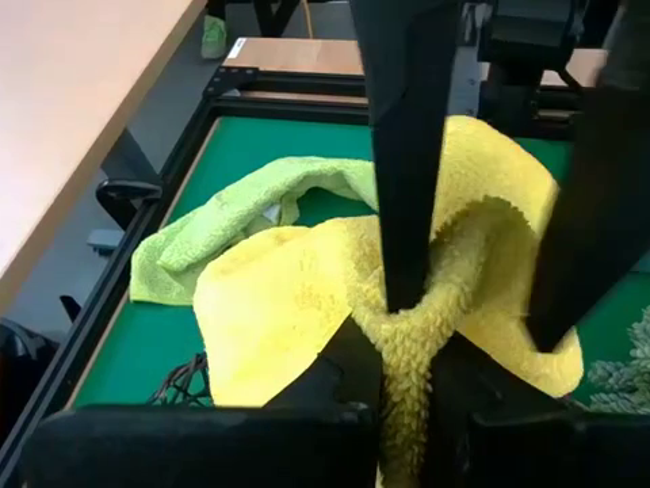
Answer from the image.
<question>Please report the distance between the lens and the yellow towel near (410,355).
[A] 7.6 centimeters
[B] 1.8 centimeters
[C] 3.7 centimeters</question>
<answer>A</answer>
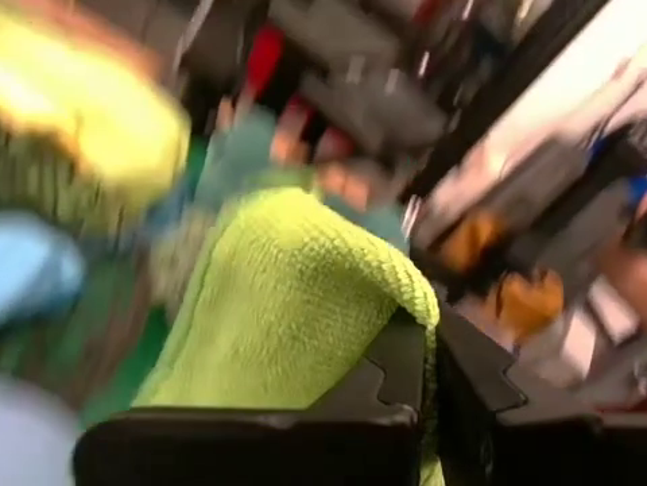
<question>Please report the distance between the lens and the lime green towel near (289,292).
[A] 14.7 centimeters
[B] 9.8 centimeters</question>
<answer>B</answer>
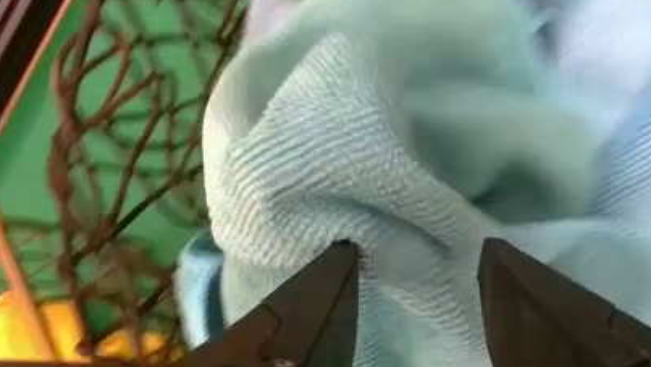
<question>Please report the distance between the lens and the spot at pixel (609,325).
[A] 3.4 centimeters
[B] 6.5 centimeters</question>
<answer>B</answer>
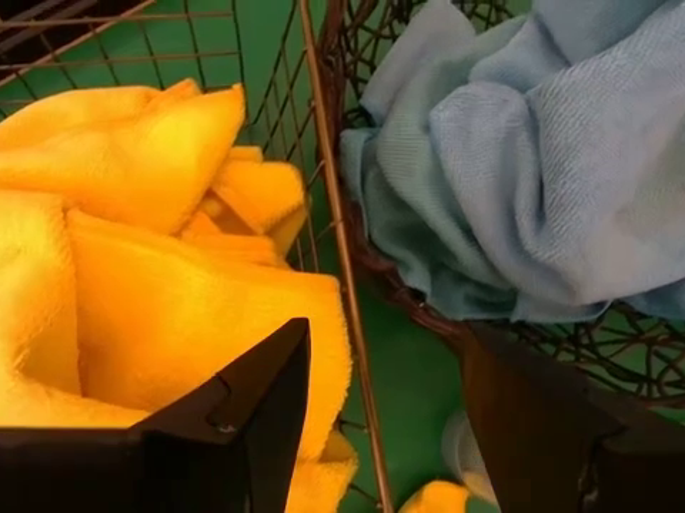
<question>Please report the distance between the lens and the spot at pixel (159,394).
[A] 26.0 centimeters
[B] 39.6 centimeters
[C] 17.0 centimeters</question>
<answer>C</answer>
